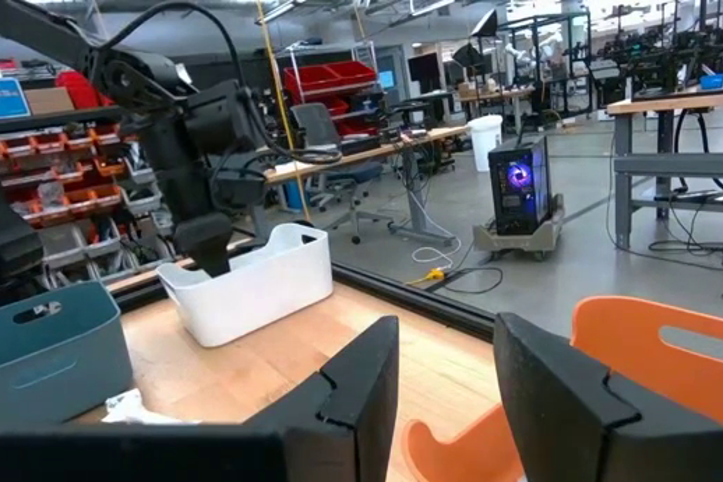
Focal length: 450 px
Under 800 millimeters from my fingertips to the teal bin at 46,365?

Yes.

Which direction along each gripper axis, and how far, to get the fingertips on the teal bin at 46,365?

329 millimeters to the left; 177 millimeters down; 243 millimeters forward.

